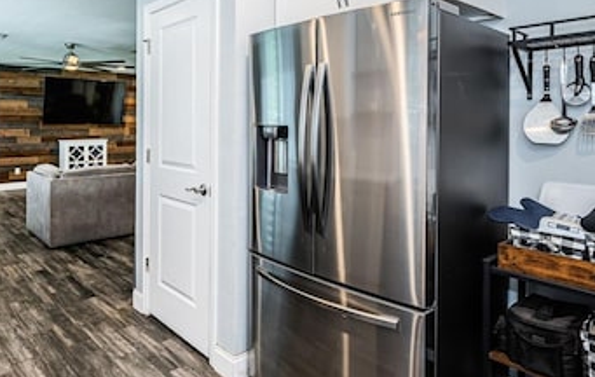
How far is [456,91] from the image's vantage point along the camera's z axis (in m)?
1.88

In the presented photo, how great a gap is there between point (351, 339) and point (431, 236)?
0.54 metres

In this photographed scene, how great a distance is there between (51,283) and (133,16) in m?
2.82

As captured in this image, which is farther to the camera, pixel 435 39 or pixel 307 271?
pixel 307 271

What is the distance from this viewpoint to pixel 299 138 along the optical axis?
82.3 inches

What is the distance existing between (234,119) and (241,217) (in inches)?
20.4

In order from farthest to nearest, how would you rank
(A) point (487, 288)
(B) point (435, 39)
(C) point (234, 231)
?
1. (C) point (234, 231)
2. (A) point (487, 288)
3. (B) point (435, 39)

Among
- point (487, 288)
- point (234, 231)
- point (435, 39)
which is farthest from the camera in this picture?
point (234, 231)

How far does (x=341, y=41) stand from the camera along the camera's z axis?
6.23ft

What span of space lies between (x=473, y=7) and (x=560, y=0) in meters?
0.39

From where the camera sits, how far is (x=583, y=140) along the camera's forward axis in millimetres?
2189

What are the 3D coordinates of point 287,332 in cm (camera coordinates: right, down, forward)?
(-7, 66, 224)

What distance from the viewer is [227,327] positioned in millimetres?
2527

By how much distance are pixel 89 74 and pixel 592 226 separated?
8688mm

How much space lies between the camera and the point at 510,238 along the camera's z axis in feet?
6.65

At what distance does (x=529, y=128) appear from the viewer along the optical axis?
2.27 m

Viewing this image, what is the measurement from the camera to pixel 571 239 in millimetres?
1893

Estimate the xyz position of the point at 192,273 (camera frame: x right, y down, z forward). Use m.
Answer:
(-0.64, 0.50, 2.73)

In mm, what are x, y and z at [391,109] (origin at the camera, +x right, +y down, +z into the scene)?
(336, -304, 1803)

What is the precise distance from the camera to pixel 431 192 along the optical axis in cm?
178

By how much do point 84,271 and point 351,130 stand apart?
3.06 m

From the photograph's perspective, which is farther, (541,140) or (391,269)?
(541,140)
